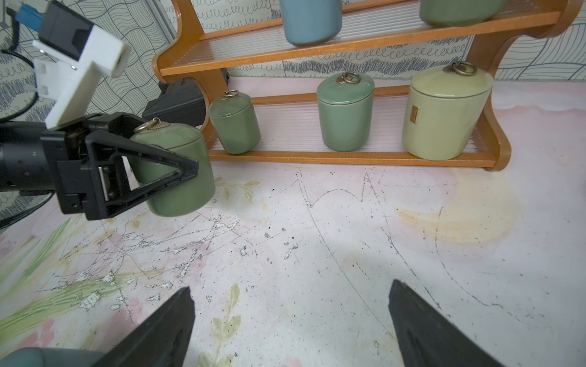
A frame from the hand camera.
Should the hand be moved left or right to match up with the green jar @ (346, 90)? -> right
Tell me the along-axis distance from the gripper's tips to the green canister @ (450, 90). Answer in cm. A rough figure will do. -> 18
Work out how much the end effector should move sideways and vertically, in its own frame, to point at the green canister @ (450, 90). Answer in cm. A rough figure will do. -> right: 17 and up: 7
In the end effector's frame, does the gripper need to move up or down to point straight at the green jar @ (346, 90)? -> up
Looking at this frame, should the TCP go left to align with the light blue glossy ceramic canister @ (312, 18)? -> no
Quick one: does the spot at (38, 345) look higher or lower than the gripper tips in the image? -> lower
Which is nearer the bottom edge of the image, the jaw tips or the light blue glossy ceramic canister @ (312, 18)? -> the jaw tips
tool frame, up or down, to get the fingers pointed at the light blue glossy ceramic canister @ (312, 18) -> up
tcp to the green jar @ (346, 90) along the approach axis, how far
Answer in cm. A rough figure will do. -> 23
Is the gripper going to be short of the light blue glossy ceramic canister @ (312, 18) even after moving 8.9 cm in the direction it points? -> yes
